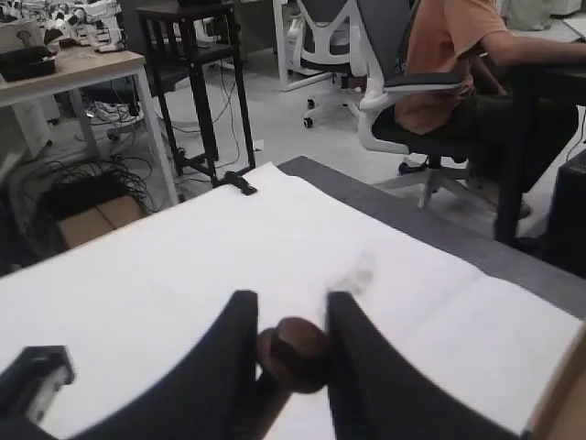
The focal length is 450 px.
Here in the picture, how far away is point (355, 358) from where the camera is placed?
0.276ft

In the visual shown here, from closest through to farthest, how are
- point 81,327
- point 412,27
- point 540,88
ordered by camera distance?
point 81,327 → point 540,88 → point 412,27

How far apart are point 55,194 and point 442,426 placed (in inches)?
82.83

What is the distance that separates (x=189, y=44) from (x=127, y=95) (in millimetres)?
710

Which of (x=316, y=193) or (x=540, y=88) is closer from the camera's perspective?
(x=316, y=193)

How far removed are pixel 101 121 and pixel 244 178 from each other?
271.9 centimetres

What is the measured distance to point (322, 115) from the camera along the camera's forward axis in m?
3.036

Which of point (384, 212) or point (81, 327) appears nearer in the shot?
point (81, 327)

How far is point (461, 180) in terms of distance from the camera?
6.368 feet

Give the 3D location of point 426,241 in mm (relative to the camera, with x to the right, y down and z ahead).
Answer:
(171, 53, 580)

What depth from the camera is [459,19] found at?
1332 millimetres

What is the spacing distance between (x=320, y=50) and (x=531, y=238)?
1624 mm

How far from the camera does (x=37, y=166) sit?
2.626 meters

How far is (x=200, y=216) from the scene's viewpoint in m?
0.677

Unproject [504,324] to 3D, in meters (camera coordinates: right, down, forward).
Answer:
(0.211, 0.123, 0.452)

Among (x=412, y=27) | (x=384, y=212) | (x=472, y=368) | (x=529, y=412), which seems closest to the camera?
(x=529, y=412)

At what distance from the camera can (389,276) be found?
527mm

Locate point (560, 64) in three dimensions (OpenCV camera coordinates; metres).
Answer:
(0.690, -0.350, 1.168)

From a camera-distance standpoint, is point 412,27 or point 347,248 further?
point 412,27

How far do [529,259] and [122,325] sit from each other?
47.3cm

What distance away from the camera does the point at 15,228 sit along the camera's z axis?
1688mm

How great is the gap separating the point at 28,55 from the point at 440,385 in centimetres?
157.2

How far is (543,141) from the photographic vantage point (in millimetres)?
1388
